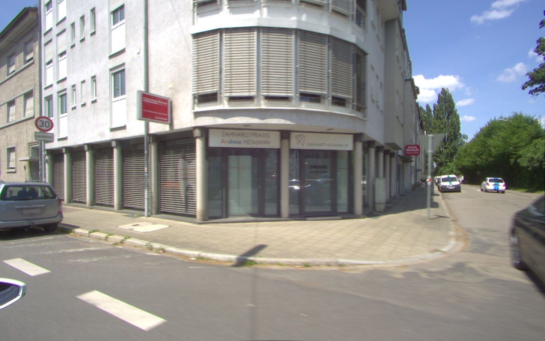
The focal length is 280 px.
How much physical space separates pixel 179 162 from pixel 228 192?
6.75ft

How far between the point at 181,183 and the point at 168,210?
111 cm

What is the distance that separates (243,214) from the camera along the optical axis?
8.97 metres

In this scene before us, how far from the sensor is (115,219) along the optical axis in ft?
29.9

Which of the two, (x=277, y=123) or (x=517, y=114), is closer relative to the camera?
(x=277, y=123)

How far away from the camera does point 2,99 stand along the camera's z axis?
1994 centimetres

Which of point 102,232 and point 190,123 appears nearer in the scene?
point 102,232

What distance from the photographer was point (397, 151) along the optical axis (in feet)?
58.8

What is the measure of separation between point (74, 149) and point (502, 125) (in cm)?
4875

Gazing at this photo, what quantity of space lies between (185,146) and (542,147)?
32846mm

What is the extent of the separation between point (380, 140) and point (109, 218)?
36.3 ft

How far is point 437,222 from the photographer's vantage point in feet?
30.4

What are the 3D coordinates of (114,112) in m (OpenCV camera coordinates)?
(-6.37, -2.45, 11.20)

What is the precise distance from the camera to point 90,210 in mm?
11175

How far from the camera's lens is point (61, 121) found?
14.2 metres

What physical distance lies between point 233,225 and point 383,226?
4.49 meters

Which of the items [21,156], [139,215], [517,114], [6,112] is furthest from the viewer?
[517,114]

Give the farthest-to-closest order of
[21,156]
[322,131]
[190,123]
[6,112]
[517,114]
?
1. [517,114]
2. [6,112]
3. [21,156]
4. [322,131]
5. [190,123]

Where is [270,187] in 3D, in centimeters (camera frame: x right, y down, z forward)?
(-9, 37, 920)

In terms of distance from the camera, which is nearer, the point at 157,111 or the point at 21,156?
the point at 157,111

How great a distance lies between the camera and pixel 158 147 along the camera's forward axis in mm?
9997

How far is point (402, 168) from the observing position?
71.0ft

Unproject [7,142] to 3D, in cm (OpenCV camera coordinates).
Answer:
(-1834, -221, 1925)
